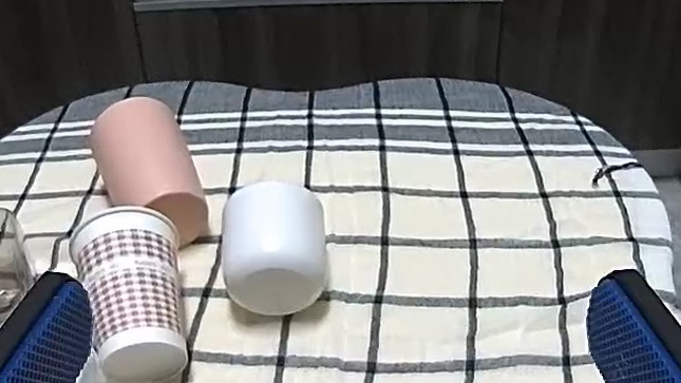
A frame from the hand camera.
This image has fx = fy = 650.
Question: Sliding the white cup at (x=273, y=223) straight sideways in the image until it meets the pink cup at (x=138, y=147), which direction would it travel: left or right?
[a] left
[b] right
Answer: a

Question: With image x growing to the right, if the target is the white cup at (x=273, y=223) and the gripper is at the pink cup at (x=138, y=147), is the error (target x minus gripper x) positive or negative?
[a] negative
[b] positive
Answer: b

